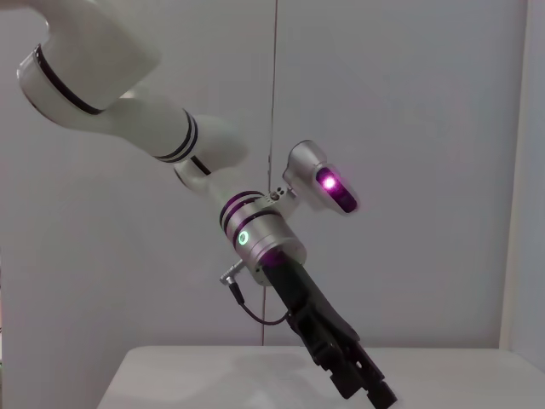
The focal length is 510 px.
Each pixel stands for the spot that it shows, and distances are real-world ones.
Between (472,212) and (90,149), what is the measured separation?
595 millimetres

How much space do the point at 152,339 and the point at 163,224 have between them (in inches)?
6.90

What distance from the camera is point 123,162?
0.755 meters

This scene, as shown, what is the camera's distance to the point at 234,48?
2.486 feet

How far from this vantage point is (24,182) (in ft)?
2.435

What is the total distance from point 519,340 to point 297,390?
15.63 inches

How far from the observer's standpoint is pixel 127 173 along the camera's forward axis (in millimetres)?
757

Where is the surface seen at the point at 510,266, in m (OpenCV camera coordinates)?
(0.374, 0.097, 0.839)

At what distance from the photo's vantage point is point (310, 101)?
2.560 ft

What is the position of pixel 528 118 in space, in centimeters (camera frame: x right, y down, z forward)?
(38.7, -13.6, 80.6)

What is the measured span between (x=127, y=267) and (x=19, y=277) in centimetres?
15.2

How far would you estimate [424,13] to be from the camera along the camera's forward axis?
2.578 feet

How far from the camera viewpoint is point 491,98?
0.818 meters

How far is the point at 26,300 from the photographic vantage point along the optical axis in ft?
2.491

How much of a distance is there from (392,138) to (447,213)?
151 millimetres

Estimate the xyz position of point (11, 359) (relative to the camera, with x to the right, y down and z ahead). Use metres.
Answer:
(-0.394, 0.226, 0.768)

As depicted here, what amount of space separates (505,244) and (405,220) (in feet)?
0.570

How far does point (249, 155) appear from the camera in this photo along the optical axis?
30.56 inches
